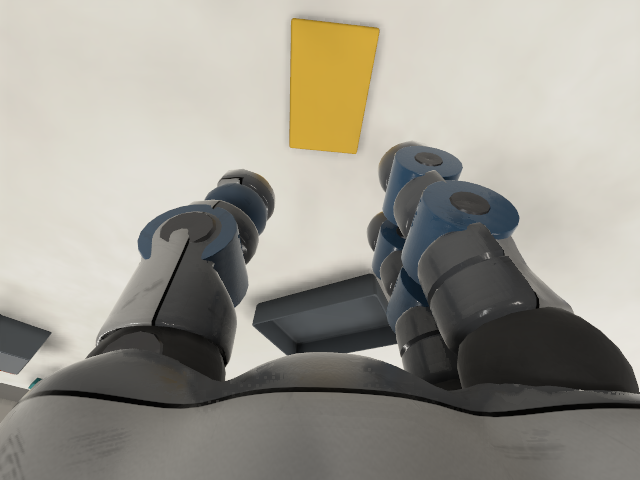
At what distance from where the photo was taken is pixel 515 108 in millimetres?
221

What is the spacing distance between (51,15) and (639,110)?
0.437 metres

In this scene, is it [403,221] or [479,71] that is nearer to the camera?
[403,221]

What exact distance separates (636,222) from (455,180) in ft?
1.198

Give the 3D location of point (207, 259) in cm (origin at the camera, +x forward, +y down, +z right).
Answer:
(7.2, 0.5, -2.9)

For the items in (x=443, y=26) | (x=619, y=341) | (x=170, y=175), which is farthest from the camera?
(x=619, y=341)

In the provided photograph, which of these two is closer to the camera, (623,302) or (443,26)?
(443,26)

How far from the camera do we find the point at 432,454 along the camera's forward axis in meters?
0.029

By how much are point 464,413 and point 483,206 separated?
49 millimetres

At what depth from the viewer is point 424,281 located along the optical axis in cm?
6.7

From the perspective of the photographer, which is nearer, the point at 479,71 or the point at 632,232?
the point at 479,71

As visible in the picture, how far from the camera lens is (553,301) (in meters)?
0.051

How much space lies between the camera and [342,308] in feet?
1.339

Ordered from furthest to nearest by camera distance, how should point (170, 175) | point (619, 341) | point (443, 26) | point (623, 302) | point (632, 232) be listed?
point (619, 341) > point (623, 302) > point (632, 232) > point (170, 175) > point (443, 26)

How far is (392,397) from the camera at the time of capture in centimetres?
3.3

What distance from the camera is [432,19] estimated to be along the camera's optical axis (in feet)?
0.607

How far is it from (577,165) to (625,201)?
8.0 centimetres

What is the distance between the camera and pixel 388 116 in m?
0.227

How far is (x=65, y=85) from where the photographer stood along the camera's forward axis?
8.58 inches

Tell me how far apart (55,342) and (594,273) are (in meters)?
0.854

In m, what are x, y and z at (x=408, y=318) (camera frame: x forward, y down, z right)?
(0.086, 0.024, 0.027)

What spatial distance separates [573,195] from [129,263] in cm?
50.5

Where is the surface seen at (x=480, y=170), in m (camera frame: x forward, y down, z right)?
(0.258, -0.064, 0.148)
